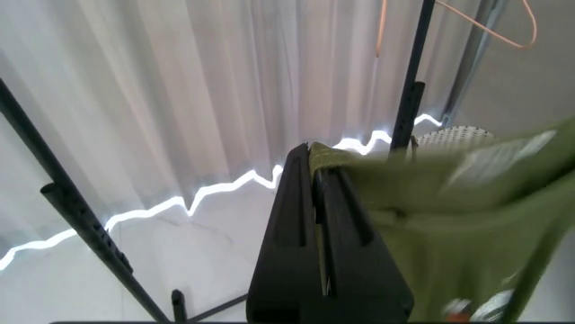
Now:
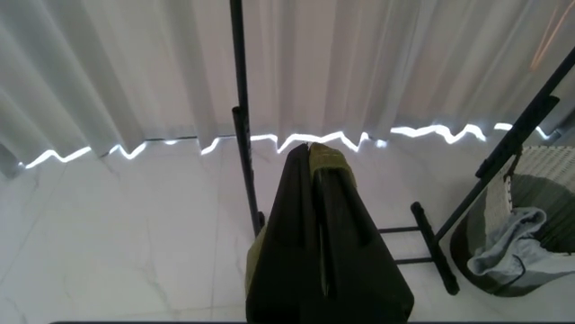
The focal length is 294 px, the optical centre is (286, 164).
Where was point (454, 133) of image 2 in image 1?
[364, 143]
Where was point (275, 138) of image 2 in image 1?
[181, 198]
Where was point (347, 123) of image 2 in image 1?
[254, 160]
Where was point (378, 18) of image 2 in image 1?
[247, 49]
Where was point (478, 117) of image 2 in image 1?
[380, 122]
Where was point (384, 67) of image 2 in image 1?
[272, 96]
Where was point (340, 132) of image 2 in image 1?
[252, 171]
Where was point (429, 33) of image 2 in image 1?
[303, 54]
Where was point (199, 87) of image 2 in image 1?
[67, 167]
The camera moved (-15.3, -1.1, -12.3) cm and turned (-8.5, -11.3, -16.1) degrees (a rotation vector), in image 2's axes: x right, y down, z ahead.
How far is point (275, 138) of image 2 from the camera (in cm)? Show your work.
Match in image 1: (181, 198)
Lens distortion: small
Without the rotation = (181, 198) rotated by (8.5, 11.3, 16.1) degrees = (243, 133)
Disparity in x = 243 - 275 = -32 px
Pixels from centre = 243 - 286 = -43 px
Depth = (focal length * move right - pixels from centre * move ahead) / disparity = (294 * (-15.3) - (-43) * (-12.3)) / (-32) = (-4498.2 - 528.9) / (-32) = -5027.1 / (-32) = 157.1 cm
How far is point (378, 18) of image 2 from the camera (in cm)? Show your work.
Match in image 1: (247, 49)
Lens distortion: small
Without the rotation = (247, 49) rotated by (8.5, 11.3, 16.1) degrees = (346, -4)
Disparity in x = 346 - 378 = -32 px
Pixels from centre = 346 - 286 = 60 px
Depth = (focal length * move right - pixels from centre * move ahead) / disparity = (294 * (-15.3) - 60 * (-12.3)) / (-32) = (-4498.2 - (-738)) / (-32) = -3760.2 / (-32) = 117.5 cm
